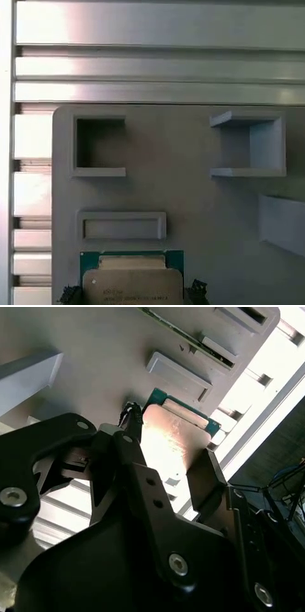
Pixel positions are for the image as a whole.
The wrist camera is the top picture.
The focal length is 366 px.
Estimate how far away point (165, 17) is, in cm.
25.2
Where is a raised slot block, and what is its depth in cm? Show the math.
Pixel: (123, 226)
Endpoints: (82, 224), (165, 224)
Apparent size = 165 - 82 = 83 px
True size ≈ 5.3 cm
Distance = focal length · true size / apparent size = 366 · 5.3 / 83 = 23.4 cm
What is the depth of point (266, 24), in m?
0.253
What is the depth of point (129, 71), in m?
0.252
